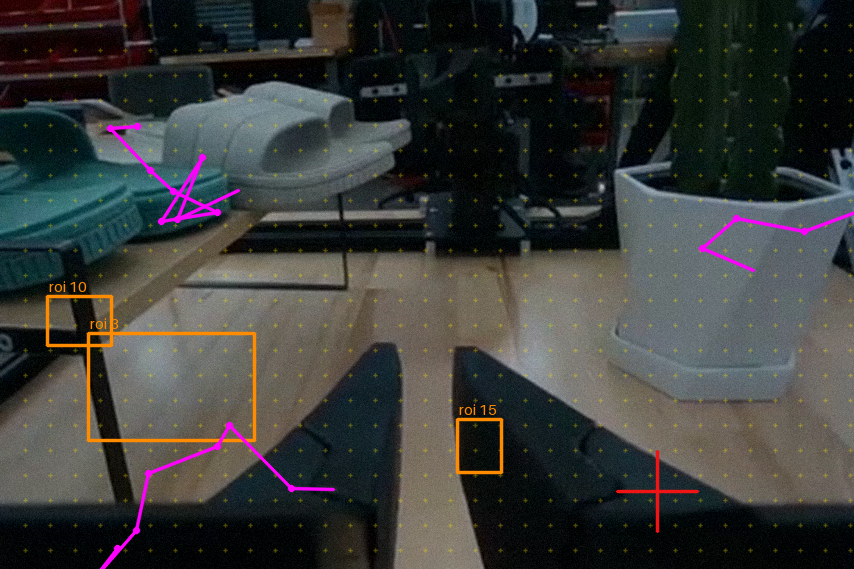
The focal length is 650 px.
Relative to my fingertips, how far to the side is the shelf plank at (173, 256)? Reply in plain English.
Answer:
The TCP must translate sideways to align with the shelf plank at (173, 256), by 110 mm left.
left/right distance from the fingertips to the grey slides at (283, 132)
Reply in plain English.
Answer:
With respect to the gripper tips, the lateral displacement of the grey slides at (283, 132) is 69 mm left.
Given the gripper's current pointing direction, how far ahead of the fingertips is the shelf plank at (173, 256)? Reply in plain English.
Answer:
Moving straight along its axis, the tool tip reaches the level of the shelf plank at (173, 256) after 218 mm.
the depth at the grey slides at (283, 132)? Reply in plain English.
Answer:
The distance from the camera to the grey slides at (283, 132) is 448 mm.
